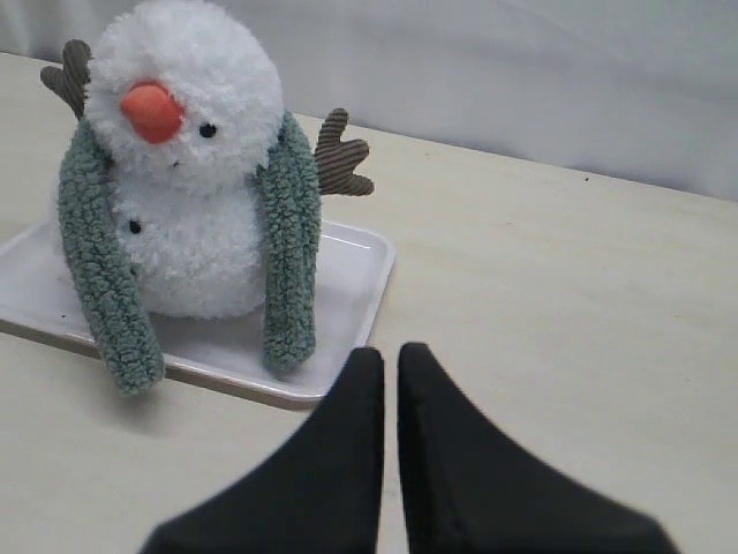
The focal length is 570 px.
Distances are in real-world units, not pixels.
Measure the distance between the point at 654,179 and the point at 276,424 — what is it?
0.560 meters

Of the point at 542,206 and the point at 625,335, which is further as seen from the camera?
the point at 542,206

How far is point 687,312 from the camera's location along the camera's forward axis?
0.472 m

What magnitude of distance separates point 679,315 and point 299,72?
19.03 inches

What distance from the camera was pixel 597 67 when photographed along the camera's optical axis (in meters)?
0.623

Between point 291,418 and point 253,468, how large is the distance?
0.122 ft

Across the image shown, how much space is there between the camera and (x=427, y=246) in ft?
1.637

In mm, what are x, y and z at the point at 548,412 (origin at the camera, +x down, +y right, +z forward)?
(100, 114, 361)

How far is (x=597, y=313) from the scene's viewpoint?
0.453 meters

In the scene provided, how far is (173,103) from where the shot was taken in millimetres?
283

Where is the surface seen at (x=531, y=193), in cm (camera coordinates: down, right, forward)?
(-6.6, 17.6, 61.6)

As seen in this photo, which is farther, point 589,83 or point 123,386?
point 589,83

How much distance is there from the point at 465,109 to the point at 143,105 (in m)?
0.468

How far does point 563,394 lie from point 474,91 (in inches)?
15.77

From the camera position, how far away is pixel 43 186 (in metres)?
0.490

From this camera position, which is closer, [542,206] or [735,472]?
[735,472]

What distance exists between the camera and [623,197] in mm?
637

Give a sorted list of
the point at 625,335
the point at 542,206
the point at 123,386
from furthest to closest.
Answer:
the point at 542,206 → the point at 625,335 → the point at 123,386

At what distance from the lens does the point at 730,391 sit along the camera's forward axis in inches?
15.80

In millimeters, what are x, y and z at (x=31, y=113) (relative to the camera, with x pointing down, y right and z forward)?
(-147, -352, 601)

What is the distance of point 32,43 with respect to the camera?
2.384ft

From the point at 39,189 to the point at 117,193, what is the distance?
8.53 inches

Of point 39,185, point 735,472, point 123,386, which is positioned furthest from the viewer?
point 39,185
